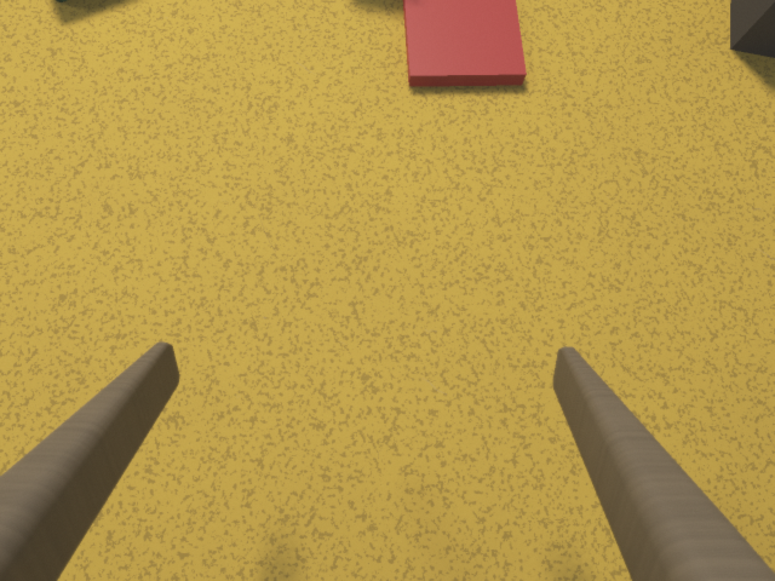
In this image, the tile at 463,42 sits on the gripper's right.
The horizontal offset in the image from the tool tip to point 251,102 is 7 centimeters left.
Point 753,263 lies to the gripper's right.
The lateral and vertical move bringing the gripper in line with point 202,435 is 7 centimeters left and 7 centimeters down.
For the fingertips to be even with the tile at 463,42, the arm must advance 18 centimeters.
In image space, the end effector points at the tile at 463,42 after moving up.
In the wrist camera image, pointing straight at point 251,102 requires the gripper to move up.
